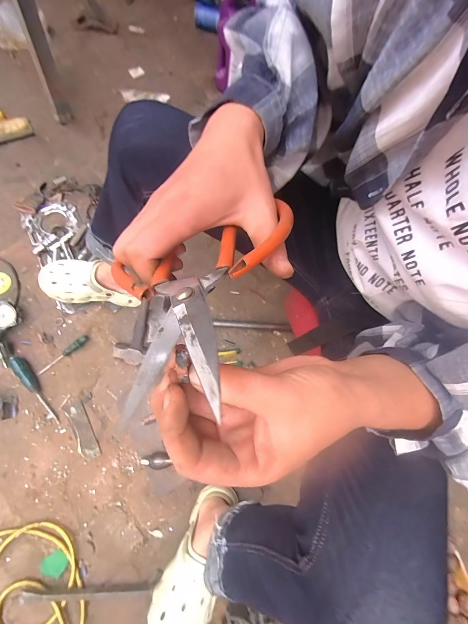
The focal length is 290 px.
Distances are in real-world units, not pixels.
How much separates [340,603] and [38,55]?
1133 millimetres

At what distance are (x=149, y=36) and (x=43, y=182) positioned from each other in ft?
2.29

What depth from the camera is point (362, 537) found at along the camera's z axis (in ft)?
0.88

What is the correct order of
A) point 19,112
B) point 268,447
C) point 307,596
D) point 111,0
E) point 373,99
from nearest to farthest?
point 268,447 < point 373,99 < point 307,596 < point 19,112 < point 111,0

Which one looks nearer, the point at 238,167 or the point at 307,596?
the point at 238,167

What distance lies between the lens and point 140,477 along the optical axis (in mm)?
664

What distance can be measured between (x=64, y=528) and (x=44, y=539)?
4.1cm

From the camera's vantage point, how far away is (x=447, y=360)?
225 mm

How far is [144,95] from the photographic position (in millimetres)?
963

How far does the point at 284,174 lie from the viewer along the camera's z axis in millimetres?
309

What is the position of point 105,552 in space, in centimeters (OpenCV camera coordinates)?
(-26.6, 49.4, 60.4)

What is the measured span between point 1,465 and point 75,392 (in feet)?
0.65

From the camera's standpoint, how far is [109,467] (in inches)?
25.95

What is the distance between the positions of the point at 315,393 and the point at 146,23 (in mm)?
1461

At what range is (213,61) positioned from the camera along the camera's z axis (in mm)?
1229

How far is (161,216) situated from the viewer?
0.656ft

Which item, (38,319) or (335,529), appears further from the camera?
(38,319)

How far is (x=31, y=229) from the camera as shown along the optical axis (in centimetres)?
79.4

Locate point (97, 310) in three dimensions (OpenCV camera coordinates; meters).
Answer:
(-0.353, -0.004, 0.759)

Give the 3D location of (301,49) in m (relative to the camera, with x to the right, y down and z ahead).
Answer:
(0.057, -0.223, 0.249)

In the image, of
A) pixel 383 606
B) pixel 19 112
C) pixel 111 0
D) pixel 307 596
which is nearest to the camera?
pixel 383 606

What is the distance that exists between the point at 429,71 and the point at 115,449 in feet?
2.56

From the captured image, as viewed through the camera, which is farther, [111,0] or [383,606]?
[111,0]
